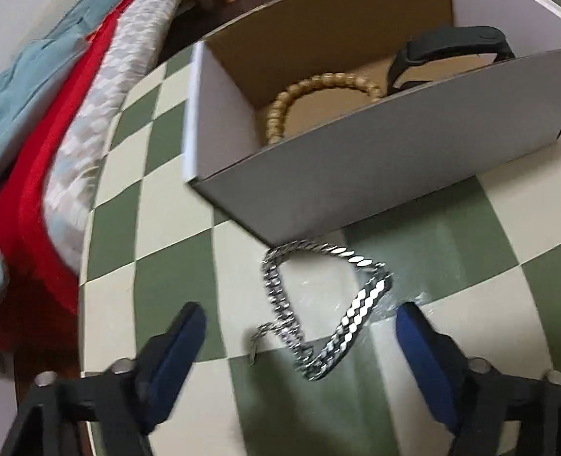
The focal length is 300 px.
- Depth-wise, which is further back, the spot at column 89, row 76 or the spot at column 470, row 317?
= spot at column 89, row 76
- Depth to the spot at column 125, row 177, please. In m, please. Just the number.
= 0.259
- What is the depth value of the spot at column 416, row 22 (m)? Just the number.
= 0.156
- Estimate the camera's range to the spot at column 249, row 360. In m, please. Just the number.
= 0.140
- Along the viewing direction, how far away is the spot at column 125, row 288 (m)? Just the number.
= 0.199
- The spot at column 88, row 299 is how far from the camera (m)? Just the number.
= 0.217
- Estimate the real-world distance between the spot at column 125, row 288 and the spot at column 88, row 299. In m, please. Just the number.
= 0.060
